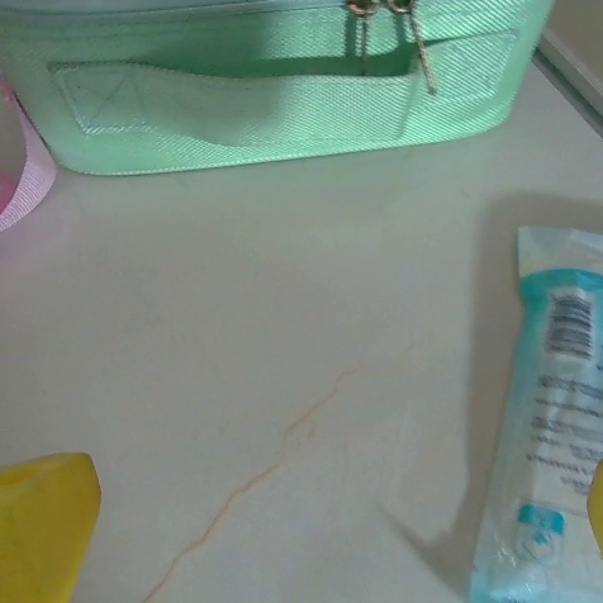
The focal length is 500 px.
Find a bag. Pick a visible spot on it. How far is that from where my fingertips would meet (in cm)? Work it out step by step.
Where the fingertips would meet: at (345, 482), depth: about 9.4 cm
Bag: at (128, 85), depth: about 19.5 cm
Ahead = object depth - fingertip depth = 19.5 - 9.4 = 10.1 cm
Right of the fingertips: about -8.4 cm
Down from the fingertips: about -12.0 cm
Total distance = sqrt(ahead^2 + right^2 + down^2) = sqrt(10.1^2 + (-8.4)^2 + (-12.0)^2) = 17.8 cm
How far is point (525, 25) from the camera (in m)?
0.208
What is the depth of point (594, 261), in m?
0.208
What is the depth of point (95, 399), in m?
0.185
